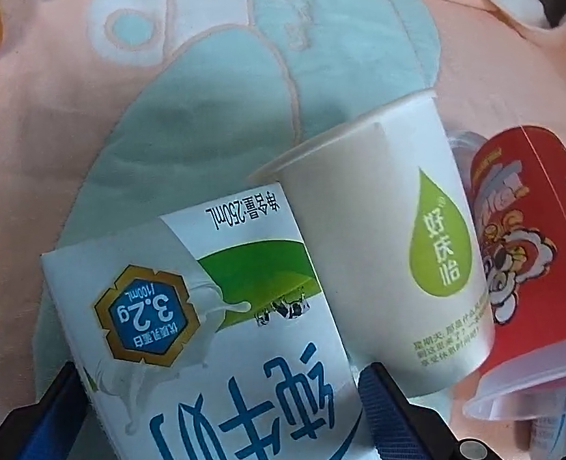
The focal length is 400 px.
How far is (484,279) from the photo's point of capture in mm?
113

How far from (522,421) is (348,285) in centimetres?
17.0

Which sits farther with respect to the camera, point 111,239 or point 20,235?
point 20,235

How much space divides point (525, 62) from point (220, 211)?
37.7 centimetres

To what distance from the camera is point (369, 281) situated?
101mm

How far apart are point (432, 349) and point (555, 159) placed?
0.10 m

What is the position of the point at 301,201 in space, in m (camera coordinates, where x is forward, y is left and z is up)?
(0.101, -0.005, 0.007)

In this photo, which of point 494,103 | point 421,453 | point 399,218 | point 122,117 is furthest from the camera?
point 494,103

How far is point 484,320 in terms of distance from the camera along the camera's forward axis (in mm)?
110

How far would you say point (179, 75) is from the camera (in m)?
0.16

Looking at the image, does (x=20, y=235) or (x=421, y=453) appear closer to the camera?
(x=421, y=453)

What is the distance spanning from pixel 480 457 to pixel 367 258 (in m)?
0.06

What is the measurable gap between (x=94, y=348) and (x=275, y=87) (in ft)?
0.45

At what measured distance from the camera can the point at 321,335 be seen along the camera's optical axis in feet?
0.33

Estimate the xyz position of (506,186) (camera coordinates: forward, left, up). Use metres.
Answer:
(0.143, -0.090, 0.019)

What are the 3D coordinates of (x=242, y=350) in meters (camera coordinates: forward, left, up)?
(0.089, 0.009, -0.028)

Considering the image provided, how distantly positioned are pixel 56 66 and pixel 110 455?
14.8 cm

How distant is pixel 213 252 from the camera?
93 millimetres

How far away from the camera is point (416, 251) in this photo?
3.85 inches

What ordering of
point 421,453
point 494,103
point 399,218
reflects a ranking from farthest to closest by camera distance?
point 494,103 → point 399,218 → point 421,453

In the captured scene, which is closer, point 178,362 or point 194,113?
point 178,362

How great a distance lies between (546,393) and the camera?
0.536 ft

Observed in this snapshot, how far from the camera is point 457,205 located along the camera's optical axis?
103 millimetres
